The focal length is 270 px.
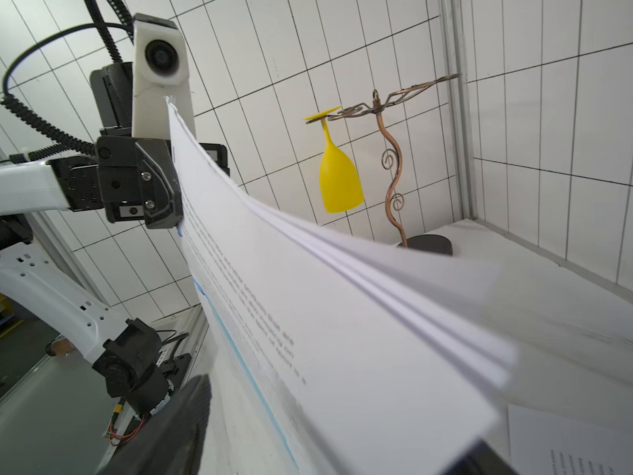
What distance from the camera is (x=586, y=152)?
406 mm

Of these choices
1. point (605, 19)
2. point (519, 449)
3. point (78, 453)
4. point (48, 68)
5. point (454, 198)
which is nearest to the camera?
point (519, 449)

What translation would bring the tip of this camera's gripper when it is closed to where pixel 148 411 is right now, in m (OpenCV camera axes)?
(-0.282, 0.225, 0.342)

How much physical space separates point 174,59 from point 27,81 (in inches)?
24.31

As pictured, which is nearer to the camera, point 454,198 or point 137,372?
point 137,372

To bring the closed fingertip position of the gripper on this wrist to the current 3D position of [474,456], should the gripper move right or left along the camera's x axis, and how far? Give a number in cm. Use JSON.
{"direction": "right", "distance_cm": 3.9}

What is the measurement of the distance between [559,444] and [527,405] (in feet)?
0.131

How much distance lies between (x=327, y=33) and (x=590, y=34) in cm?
42.2

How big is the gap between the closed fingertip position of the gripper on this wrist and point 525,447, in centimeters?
32.3

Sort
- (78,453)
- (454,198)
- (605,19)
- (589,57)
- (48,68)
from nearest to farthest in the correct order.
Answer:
(605,19)
(589,57)
(78,453)
(48,68)
(454,198)

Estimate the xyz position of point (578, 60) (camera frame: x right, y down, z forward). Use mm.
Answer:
(357, -226, 381)

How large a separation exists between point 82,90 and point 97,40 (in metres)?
0.099

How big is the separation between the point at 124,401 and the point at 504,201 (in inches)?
33.23

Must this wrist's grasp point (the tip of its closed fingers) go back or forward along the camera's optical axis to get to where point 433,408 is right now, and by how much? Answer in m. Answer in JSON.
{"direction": "back", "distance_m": 0.043}

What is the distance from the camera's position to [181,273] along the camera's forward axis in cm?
71.2

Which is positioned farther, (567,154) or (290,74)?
(290,74)

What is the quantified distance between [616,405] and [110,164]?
1.723ft

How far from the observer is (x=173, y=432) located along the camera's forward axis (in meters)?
0.068

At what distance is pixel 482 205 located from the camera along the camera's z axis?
2.234 ft

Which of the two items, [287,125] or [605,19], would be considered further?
[287,125]

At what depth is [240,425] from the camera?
388 millimetres

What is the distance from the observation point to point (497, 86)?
0.524m

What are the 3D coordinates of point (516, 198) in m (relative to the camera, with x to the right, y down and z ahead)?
(0.408, -0.074, 0.565)

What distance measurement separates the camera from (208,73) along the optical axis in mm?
559

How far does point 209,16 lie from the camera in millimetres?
526

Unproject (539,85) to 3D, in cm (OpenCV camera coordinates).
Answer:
(35.6, -22.8, 44.4)

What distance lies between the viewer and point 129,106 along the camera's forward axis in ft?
0.825
